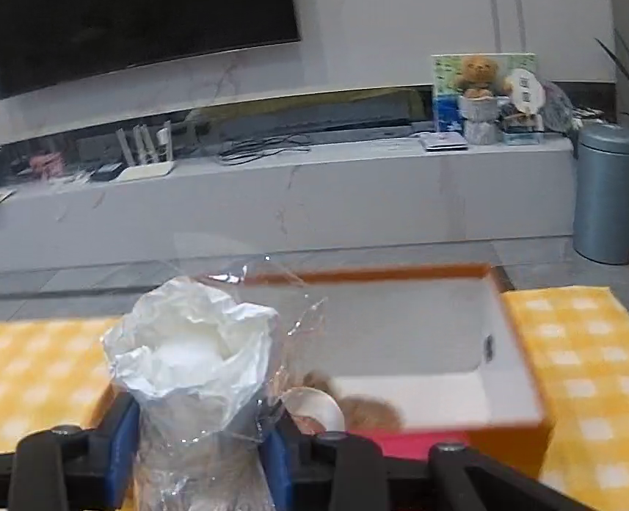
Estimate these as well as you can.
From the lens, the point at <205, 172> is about 1.82 m away.
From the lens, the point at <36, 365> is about 0.59 m away.
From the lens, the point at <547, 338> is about 0.57 m away.
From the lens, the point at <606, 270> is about 1.56 m away.
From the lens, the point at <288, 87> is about 1.94 m away.
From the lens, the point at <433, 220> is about 1.83 m away.
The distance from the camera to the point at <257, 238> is 1.89 m.
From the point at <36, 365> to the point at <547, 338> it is 0.60 m.
